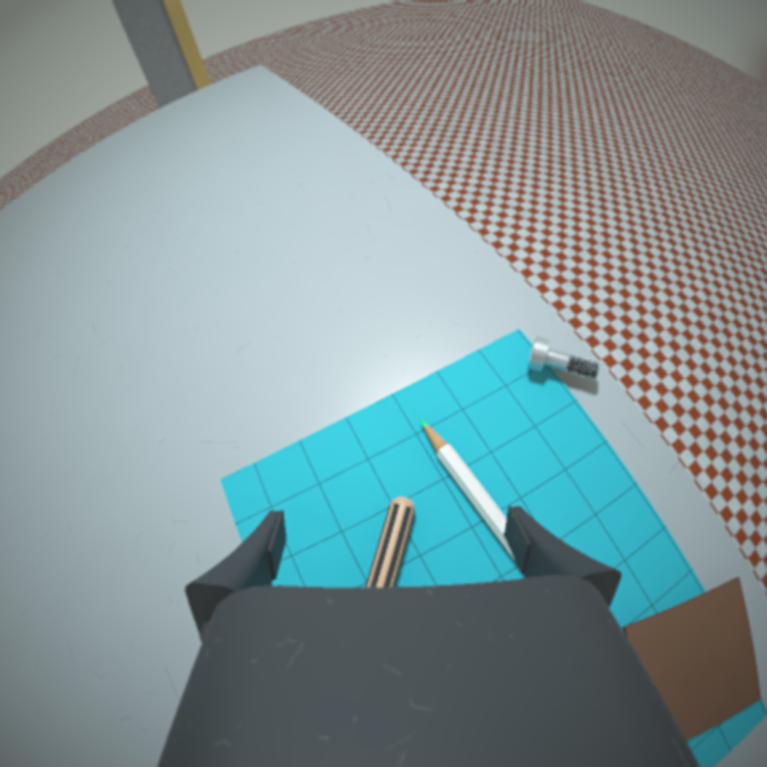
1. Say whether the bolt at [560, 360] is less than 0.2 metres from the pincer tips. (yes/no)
Yes
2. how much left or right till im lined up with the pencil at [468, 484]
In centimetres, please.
That's 4.6 centimetres to the right.
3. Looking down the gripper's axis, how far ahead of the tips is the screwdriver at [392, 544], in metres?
0.059 metres or so.
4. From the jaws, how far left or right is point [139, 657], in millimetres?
My estimate is 157 millimetres to the left.
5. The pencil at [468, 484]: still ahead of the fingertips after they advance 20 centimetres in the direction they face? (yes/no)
No
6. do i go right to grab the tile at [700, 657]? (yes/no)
Yes
